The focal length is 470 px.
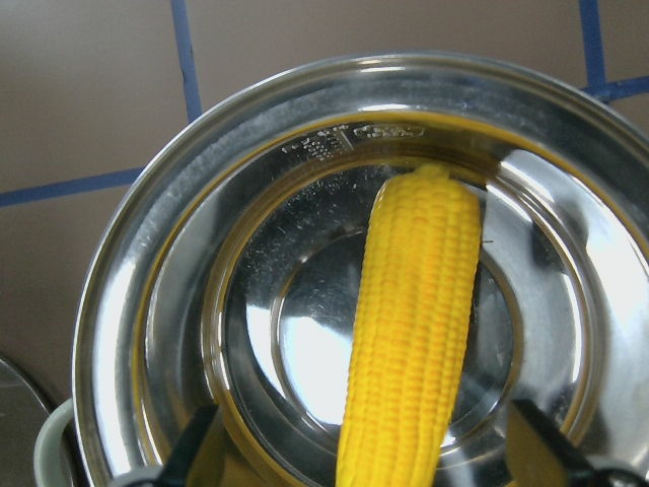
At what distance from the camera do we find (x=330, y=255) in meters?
0.263

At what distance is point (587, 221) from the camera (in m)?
0.186

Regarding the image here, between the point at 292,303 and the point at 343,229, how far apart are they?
0.052m

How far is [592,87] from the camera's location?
27.3 cm

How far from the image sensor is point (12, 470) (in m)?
0.345

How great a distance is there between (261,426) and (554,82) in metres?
0.219

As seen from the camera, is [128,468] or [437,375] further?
[437,375]

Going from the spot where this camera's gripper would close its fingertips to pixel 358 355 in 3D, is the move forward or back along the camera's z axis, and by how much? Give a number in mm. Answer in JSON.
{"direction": "forward", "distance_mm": 54}

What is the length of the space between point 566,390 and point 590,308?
41 mm

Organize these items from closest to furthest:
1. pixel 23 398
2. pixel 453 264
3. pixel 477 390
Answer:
pixel 453 264 < pixel 477 390 < pixel 23 398

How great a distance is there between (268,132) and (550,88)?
97 mm

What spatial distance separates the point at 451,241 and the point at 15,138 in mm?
308

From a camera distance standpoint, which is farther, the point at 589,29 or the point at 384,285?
the point at 589,29

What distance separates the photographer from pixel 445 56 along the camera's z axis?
0.511 ft

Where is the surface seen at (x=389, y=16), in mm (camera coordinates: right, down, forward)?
(39, -140, 288)

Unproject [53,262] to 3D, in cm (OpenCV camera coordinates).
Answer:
(-19.3, 1.2, 33.2)

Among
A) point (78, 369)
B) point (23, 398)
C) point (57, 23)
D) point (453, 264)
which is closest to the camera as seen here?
point (78, 369)

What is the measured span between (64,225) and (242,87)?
0.158 metres

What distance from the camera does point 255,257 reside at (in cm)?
25.2

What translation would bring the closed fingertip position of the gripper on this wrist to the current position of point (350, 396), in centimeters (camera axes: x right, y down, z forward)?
(-0.1, 1.2, 5.7)

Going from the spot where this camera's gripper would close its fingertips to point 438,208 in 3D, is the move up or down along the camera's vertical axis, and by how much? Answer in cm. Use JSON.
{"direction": "up", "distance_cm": 7.4}

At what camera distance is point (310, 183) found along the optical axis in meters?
0.233

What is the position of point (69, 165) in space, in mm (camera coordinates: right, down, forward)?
(-176, -54, 323)

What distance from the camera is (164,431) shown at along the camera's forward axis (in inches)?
7.89

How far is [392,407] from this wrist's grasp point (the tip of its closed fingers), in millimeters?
54

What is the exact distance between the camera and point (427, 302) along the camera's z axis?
8.11 inches
